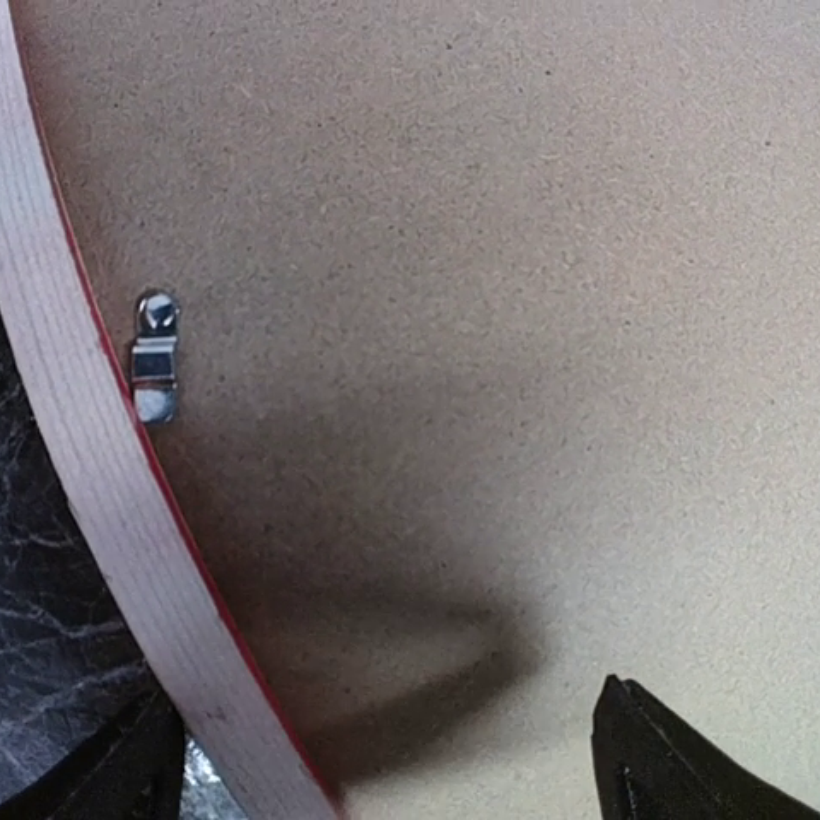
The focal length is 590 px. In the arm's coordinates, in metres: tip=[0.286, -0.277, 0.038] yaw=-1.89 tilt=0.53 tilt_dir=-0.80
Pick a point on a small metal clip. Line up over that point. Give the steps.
Small metal clip: pixel (154, 376)
Going straight down, the gripper lands at: (371, 693)
Error right in the picture ≈ -0.039 m
Error up in the picture ≈ 0.061 m
Picture right, in the arm's axes = (cos(yaw), sin(yaw)) = (cos(-1.89), sin(-1.89)) = (-0.314, -0.949)
Picture up, in the arm's axes = (-sin(yaw), cos(yaw)) = (0.949, -0.314)
Move = error right · picture right + error up · picture up = -0.039 · (-0.314, -0.949) + 0.061 · (0.949, -0.314) = (0.070, 0.018) m
New position = tip + move = (0.286, -0.277) + (0.070, 0.018) = (0.356, -0.259) m
Length of the move = √(0.070² + 0.018²) = 0.072 m
Lined up before moving (within 0.02 m)? 0.072 ≥ 0.02, so no
